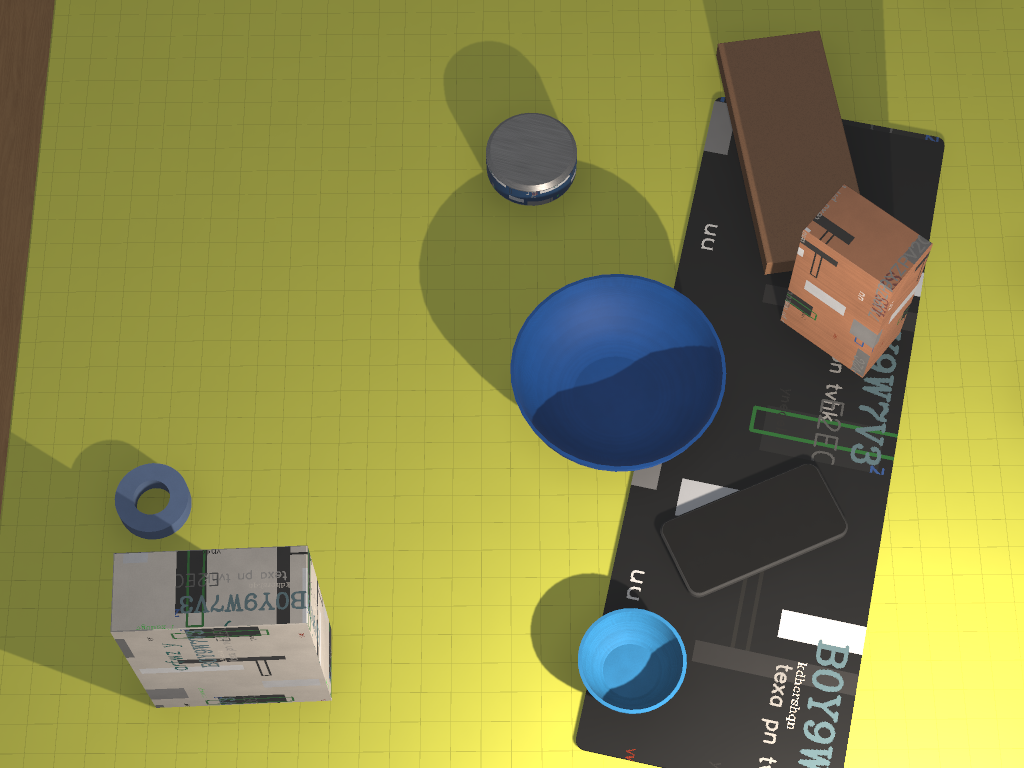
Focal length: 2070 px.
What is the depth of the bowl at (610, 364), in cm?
184.8
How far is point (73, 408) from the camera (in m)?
1.860
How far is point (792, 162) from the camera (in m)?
1.930
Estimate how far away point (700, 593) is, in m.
1.772
